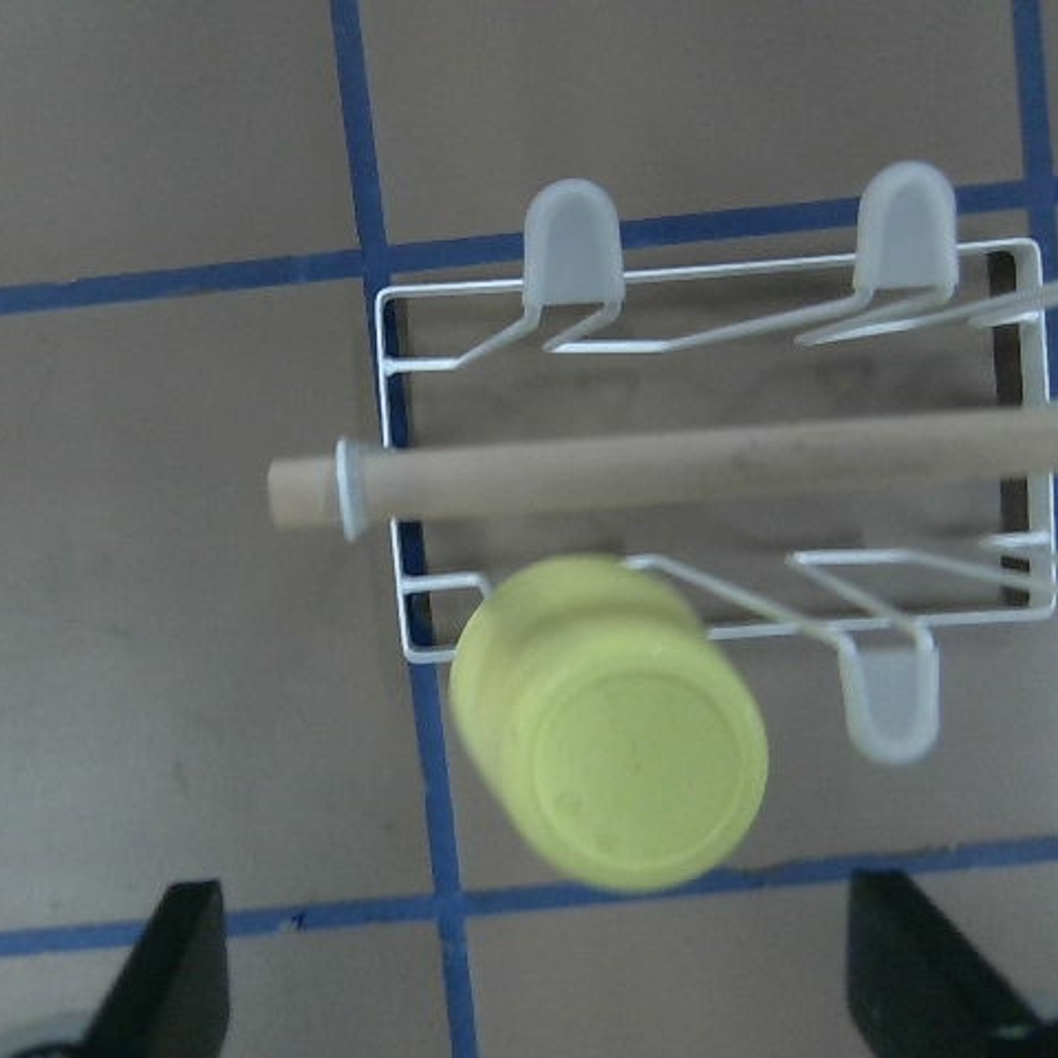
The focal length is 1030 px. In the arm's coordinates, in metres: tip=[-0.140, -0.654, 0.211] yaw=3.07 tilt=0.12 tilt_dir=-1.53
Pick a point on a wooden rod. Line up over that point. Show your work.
Wooden rod: at (691, 463)
Spot straight below the gripper: (515, 803)
Gap right in the image: about 0.034 m
Gap up in the image: about 0.070 m
Image right, in the arm's axes = (cos(yaw), sin(yaw)) = (cos(3.07), sin(3.07)) = (-0.997, 0.072)
Image up, in the arm's axes = (-sin(yaw), cos(yaw)) = (-0.072, -0.997)
Move = gap right * image right + gap up * image up = 0.034 * (-0.997, 0.072) + 0.070 * (-0.072, -0.997) = (-0.039, -0.067) m
New position = tip + move = (-0.140, -0.654) + (-0.039, -0.067) = (-0.179, -0.721) m
Distance to move = sqrt((-0.039)^2 + (-0.067)^2) = 0.078 m
Lined up already (within 0.02 m)? 0.078 >= 0.02, so no
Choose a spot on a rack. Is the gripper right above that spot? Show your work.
Rack: at (713, 276)
Spot straight below the gripper: (515, 803)
Gap right in the image: about 0.080 m
Gap up in the image: about 0.147 m
Image right, in the arm's axes = (cos(yaw), sin(yaw)) = (cos(3.07), sin(3.07)) = (-0.997, 0.072)
Image up, in the arm's axes = (-sin(yaw), cos(yaw)) = (-0.072, -0.997)
Move = gap right * image right + gap up * image up = 0.080 * (-0.997, 0.072) + 0.147 * (-0.072, -0.997) = (-0.090, -0.141) m
New position = tip + move = (-0.140, -0.654) + (-0.090, -0.141) = (-0.230, -0.795) m
Distance to move = sqrt((-0.090)^2 + (-0.141)^2) = 0.167 m
Lined up (within 0.02 m)? 0.167 >= 0.02, so no
